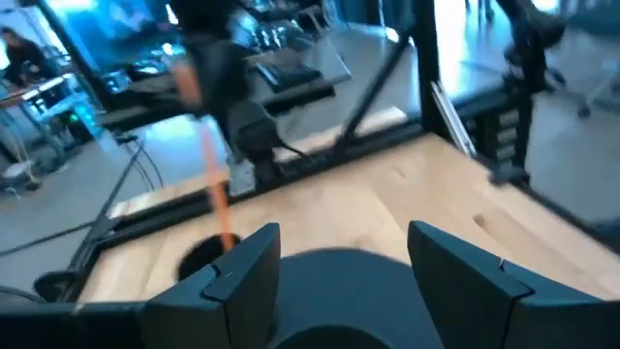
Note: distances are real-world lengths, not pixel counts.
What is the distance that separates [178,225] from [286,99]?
47.0 cm

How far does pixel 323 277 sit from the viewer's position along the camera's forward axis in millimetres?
424

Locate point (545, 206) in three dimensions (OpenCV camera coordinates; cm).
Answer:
(32.2, 3.9, 42.9)

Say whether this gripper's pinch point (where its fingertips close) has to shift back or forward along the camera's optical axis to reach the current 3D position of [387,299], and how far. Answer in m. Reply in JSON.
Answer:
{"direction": "forward", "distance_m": 0.263}

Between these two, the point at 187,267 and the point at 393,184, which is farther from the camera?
the point at 393,184

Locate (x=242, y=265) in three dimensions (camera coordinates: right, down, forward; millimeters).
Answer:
(-16, 21, 74)

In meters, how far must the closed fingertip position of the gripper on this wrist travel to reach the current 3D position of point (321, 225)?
0.411

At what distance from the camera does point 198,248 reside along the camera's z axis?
36.2 centimetres

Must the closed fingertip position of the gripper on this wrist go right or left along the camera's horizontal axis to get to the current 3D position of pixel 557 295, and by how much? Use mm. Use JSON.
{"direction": "right", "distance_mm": 35}

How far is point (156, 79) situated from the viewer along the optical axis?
973 mm

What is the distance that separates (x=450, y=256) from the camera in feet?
0.254

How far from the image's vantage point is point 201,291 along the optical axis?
2.42 inches

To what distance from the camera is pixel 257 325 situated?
79 mm

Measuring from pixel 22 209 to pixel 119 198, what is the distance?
1.213 metres

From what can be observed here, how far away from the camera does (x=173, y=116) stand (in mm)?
961

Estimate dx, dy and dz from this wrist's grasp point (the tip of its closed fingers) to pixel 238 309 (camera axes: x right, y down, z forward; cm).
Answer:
(-2.6, 0.9, -4.3)

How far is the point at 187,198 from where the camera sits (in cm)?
66.7

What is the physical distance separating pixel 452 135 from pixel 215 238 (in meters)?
0.468

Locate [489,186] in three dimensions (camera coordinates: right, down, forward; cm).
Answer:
(27.8, 1.4, 49.0)

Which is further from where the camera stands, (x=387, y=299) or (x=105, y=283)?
(x=105, y=283)

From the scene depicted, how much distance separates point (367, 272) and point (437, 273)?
343mm

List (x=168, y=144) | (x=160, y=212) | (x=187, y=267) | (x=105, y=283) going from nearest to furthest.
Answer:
1. (x=187, y=267)
2. (x=105, y=283)
3. (x=160, y=212)
4. (x=168, y=144)

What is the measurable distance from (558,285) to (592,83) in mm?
2967

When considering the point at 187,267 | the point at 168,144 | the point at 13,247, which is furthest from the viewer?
the point at 168,144

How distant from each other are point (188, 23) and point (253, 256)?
30.1 cm

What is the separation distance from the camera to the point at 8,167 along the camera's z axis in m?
3.639
